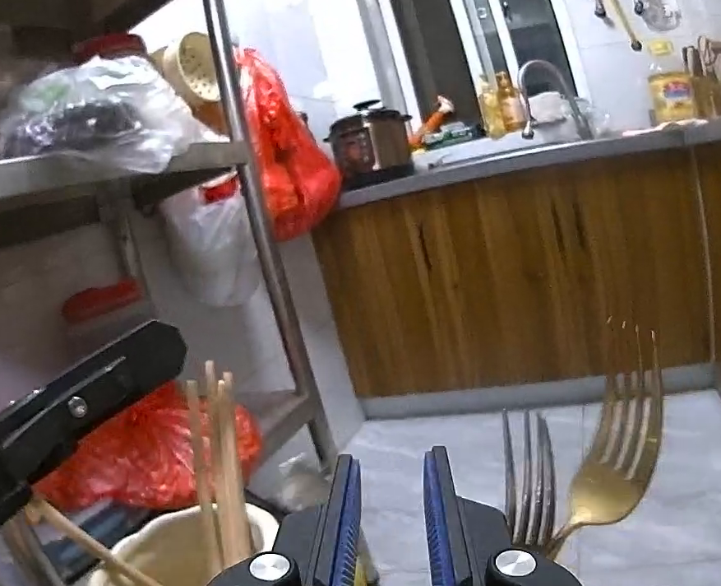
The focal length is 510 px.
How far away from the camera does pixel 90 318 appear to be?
2.470 feet

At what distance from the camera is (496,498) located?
113.4 centimetres

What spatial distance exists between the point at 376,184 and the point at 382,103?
473 mm

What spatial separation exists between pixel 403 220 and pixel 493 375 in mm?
560

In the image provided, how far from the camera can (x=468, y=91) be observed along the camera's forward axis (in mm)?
1986

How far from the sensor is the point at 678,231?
1.207 metres

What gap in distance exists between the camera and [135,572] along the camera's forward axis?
0.166 m

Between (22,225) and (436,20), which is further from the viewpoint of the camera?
(436,20)

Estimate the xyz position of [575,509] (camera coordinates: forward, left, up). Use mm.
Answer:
(129, -63, -63)

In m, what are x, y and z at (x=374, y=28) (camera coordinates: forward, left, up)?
(1.926, -0.042, 1.117)

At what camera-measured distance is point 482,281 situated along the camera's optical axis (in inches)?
58.12

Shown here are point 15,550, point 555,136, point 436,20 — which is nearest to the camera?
point 15,550

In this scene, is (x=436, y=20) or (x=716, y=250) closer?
(x=716, y=250)

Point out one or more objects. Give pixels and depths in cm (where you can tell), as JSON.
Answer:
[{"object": "gold fork", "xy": [615, 450]}, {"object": "metal shelf", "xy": [66, 156], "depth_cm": 46.3}, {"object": "silver fork", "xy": [526, 486]}]

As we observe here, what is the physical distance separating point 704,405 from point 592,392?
1.192 feet

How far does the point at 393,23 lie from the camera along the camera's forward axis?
2.029m

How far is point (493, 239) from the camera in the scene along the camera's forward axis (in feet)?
4.698

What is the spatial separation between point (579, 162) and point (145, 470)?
1272mm
